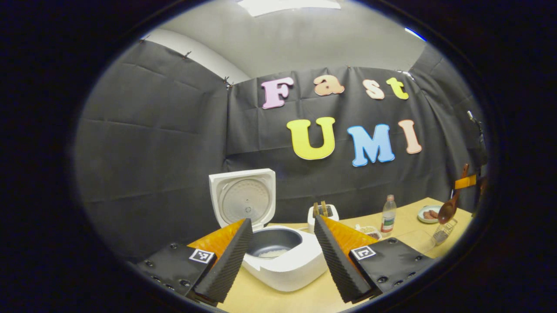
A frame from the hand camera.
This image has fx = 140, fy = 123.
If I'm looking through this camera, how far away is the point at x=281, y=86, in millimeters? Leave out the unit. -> 1108
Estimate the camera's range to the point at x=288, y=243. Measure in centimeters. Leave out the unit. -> 46.2
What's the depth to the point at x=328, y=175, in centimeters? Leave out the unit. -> 92.6
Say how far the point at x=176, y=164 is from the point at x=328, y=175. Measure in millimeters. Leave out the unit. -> 1012
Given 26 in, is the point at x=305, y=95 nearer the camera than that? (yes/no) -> no
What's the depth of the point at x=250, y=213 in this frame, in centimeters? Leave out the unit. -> 48.2
